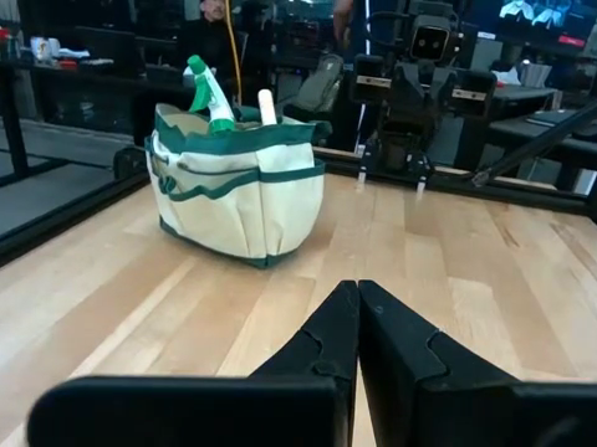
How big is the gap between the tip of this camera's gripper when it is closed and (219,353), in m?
0.219

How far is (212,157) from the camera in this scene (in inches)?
13.89

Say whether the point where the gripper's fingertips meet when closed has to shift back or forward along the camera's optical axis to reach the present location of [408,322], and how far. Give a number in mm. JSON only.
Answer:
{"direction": "back", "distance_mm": 31}

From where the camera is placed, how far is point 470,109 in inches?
20.50

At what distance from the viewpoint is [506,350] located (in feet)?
1.094

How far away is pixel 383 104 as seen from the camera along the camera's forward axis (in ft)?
1.775

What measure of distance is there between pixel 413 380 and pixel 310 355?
1.7 cm

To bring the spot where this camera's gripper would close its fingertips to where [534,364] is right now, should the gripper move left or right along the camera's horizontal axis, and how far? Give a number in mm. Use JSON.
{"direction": "right", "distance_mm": 180}

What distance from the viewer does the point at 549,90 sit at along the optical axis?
1369mm

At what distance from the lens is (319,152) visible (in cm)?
79.1

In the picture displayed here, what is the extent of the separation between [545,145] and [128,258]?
25.01 inches

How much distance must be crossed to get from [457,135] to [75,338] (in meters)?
1.100

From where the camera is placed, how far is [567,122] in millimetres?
618

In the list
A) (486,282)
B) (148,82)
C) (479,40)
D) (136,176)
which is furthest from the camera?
(148,82)

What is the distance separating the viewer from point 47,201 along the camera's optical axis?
229.8 cm

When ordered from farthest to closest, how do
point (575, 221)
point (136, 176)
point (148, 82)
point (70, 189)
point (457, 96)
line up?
point (70, 189) → point (148, 82) → point (575, 221) → point (136, 176) → point (457, 96)

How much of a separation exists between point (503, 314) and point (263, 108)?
336 millimetres

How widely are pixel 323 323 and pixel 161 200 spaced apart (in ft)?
1.211

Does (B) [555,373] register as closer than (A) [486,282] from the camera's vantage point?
Yes

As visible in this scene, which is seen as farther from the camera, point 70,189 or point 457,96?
point 70,189

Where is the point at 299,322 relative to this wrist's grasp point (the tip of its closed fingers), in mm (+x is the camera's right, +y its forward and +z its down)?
(-14, 234, 64)

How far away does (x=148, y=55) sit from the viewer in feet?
7.255

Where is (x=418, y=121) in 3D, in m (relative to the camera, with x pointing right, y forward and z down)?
(0.200, 0.660, -0.170)

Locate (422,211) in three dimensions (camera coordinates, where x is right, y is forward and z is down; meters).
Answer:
(0.187, 0.601, -0.018)

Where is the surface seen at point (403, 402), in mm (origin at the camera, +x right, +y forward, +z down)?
(17, 63, 29)

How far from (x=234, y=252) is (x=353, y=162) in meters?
0.420
